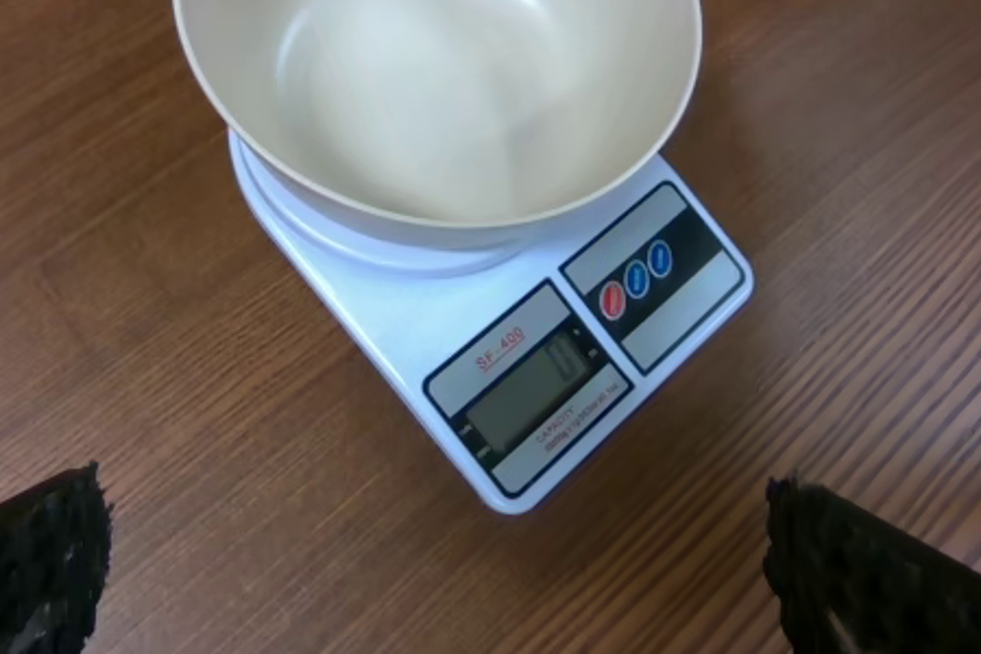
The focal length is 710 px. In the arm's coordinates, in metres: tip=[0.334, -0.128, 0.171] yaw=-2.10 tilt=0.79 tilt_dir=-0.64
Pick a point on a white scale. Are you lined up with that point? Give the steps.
White scale: at (526, 336)
Where the gripper would land if lowered vertically: (393, 508)
Error right in the picture: about 0.048 m
Error up in the picture: about 0.064 m
Picture right, in the arm's axes = (cos(yaw), sin(yaw)) = (cos(-2.10), sin(-2.10)) = (-0.505, -0.863)
Picture up, in the arm's axes = (-sin(yaw), cos(yaw)) = (0.863, -0.505)
Move = error right * picture right + error up * picture up = 0.048 * (-0.505, -0.863) + 0.064 * (0.863, -0.505) = (0.031, -0.074) m
New position = tip + move = (0.334, -0.128) + (0.031, -0.074) = (0.365, -0.202) m
Distance to move = sqrt(0.031^2 + (-0.074)^2) = 0.080 m
Lined up (within 0.02 m)? 0.080 >= 0.02, so no
